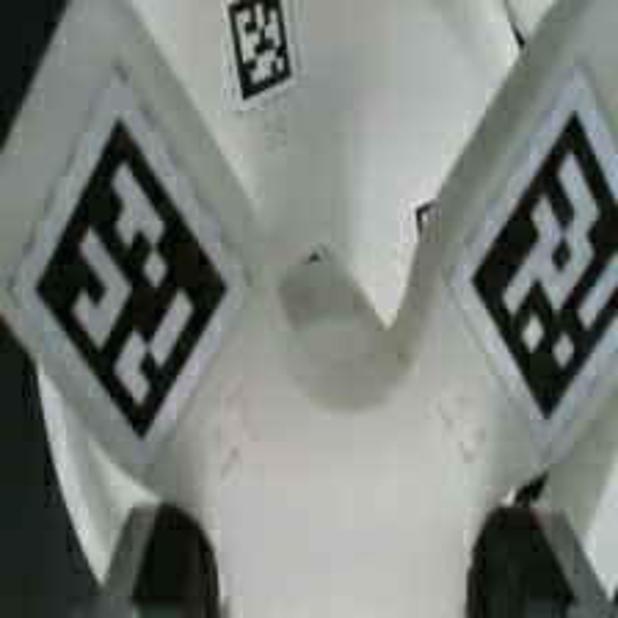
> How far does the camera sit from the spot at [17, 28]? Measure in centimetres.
The depth is 16.4 cm.
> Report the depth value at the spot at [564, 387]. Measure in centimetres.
Roughly 6.9 cm from the viewpoint.
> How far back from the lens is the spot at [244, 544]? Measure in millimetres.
I'd say 73 mm.
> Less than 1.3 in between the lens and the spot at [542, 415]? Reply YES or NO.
NO
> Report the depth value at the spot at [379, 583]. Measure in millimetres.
The camera is 76 mm from the spot at [379, 583].
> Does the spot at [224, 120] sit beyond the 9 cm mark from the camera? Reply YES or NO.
YES
